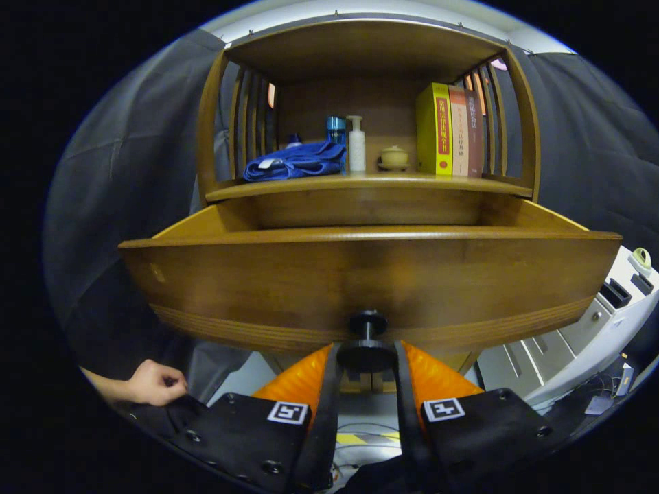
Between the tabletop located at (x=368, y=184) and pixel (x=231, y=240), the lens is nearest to pixel (x=231, y=240).
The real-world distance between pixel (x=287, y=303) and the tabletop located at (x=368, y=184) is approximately 21cm.
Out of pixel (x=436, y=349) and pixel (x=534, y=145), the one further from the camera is pixel (x=534, y=145).
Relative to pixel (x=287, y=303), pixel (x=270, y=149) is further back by 45cm.
